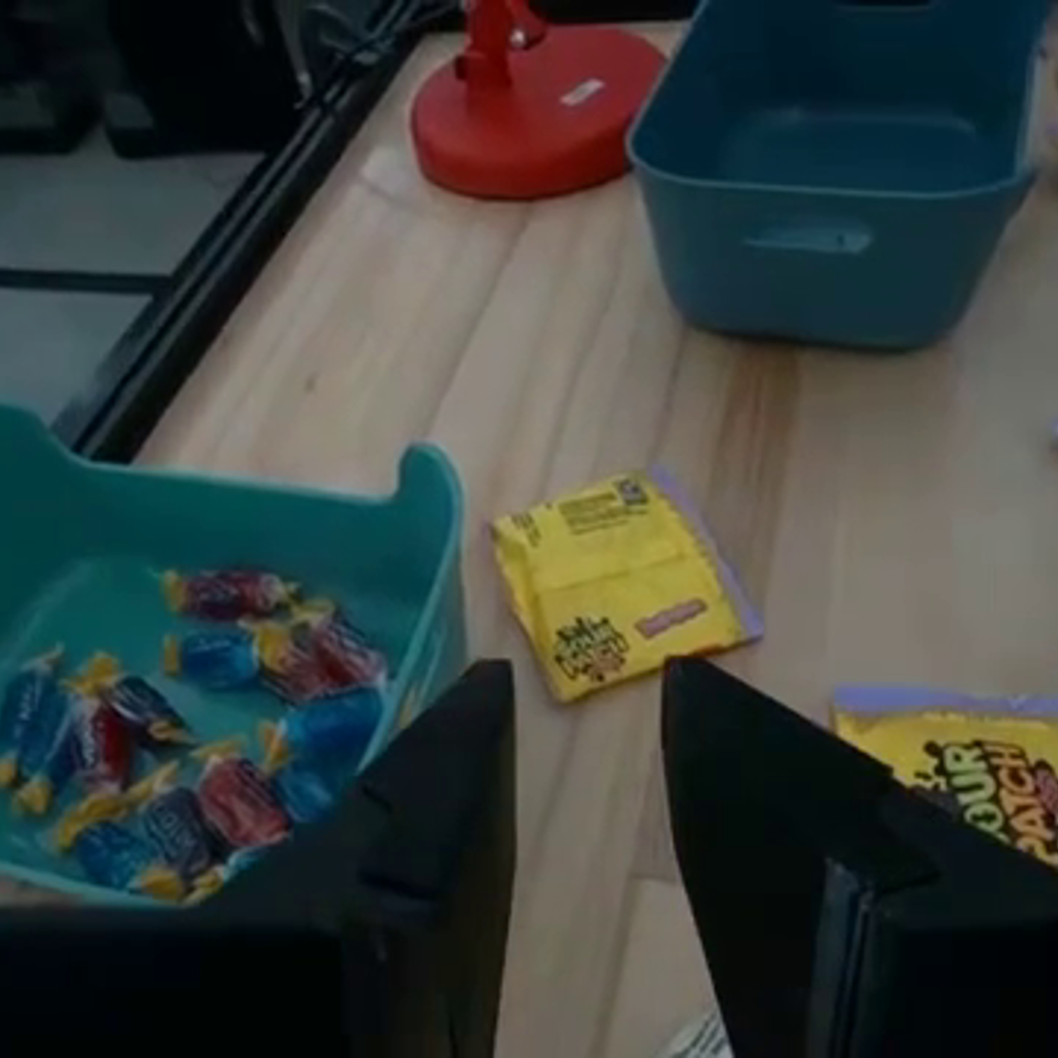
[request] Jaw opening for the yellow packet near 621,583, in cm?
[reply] 7.1 cm, roughly.
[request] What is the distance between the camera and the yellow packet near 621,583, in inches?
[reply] The yellow packet near 621,583 sits about 12.6 in away.
